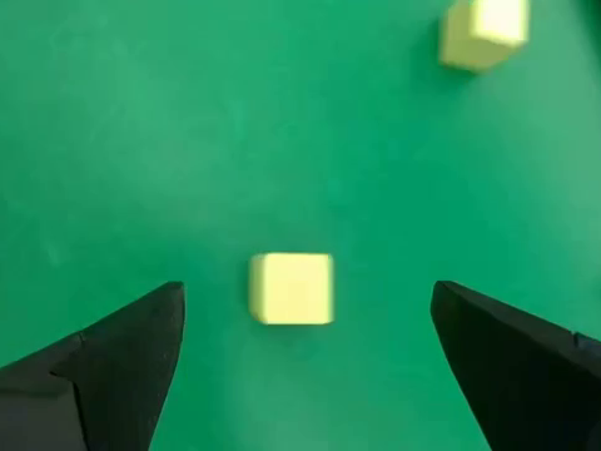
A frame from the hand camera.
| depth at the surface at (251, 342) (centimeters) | 18.7 |
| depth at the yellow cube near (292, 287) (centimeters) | 16.6 |
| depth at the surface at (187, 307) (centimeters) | 18.1 |
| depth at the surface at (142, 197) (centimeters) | 17.9 |
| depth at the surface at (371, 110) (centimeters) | 21.8 |
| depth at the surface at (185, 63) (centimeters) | 19.1 |
